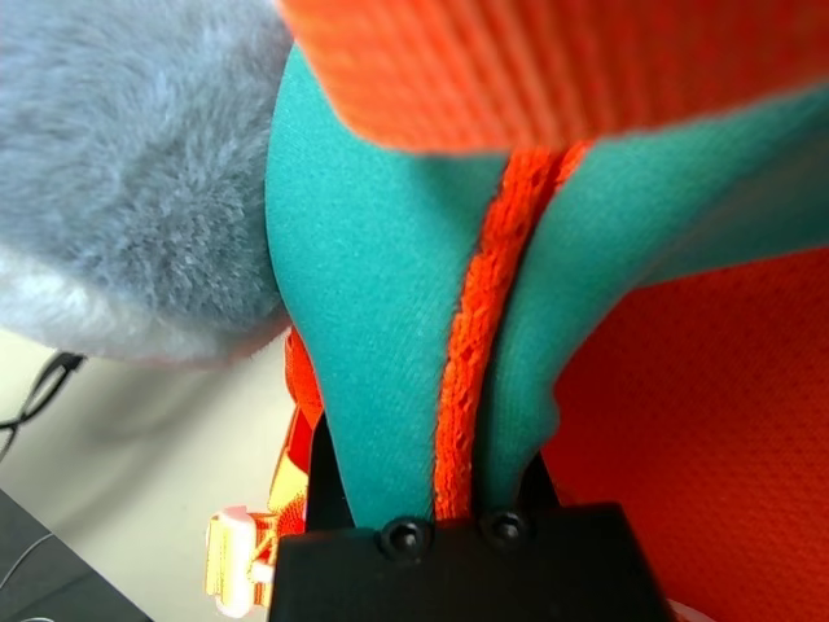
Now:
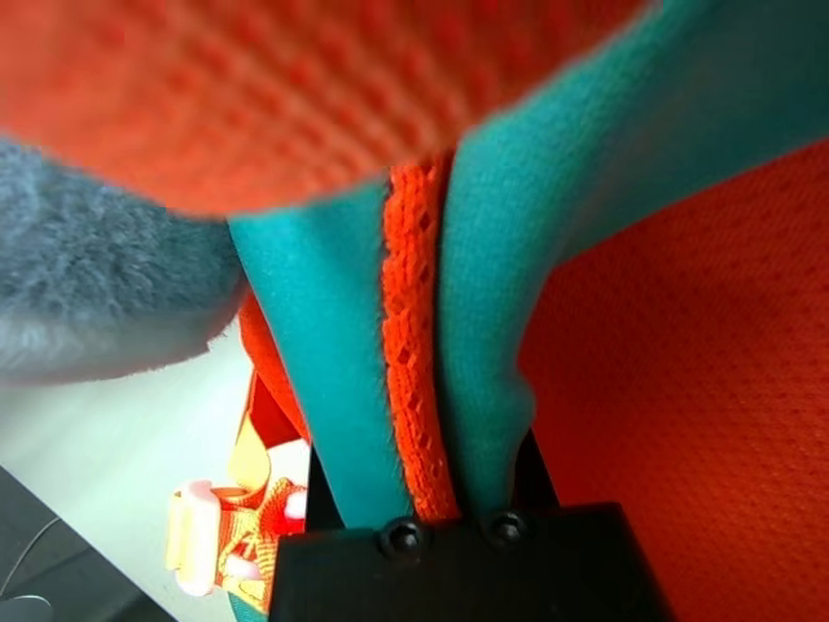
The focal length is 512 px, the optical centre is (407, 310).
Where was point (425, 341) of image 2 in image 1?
moved
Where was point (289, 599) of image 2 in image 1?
on the gripper
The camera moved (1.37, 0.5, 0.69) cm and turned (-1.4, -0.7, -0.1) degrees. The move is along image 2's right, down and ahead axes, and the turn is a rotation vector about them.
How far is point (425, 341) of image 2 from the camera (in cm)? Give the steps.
Same point in image 1: it moved, so can't triangulate
Depth by eye ≈ 5.9 cm
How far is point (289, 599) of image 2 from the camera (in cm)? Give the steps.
Same point in image 1: it moves with the camera, so can't triangulate
Depth by eye ≈ 6.2 cm
